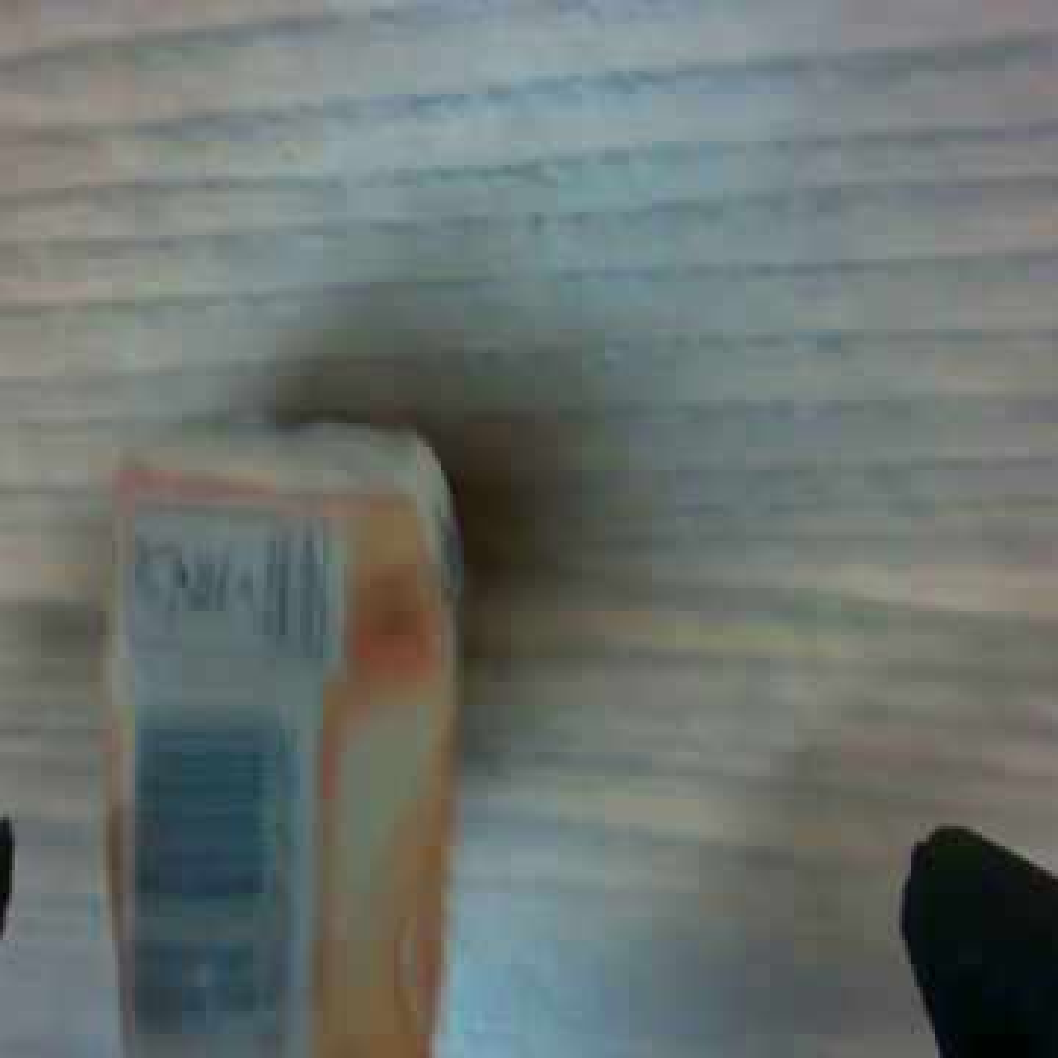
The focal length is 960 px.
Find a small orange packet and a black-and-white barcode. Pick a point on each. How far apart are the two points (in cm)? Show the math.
Small orange packet: at (283, 586), depth ≈ 7.1 cm
Black-and-white barcode: at (213, 780), depth ≈ 7.2 cm
Difference across the image ≈ 1.6 cm
Depth difference = 7.2 - 7.1 = 0.1 cm
Straight-line distance = sqrt(difference across the image^2 + depth difference^2) = sqrt(1.6^2 + 0.1^2) = 1.6 cm
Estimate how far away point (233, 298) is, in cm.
12.1
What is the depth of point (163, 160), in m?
0.119
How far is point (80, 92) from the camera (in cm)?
11.8
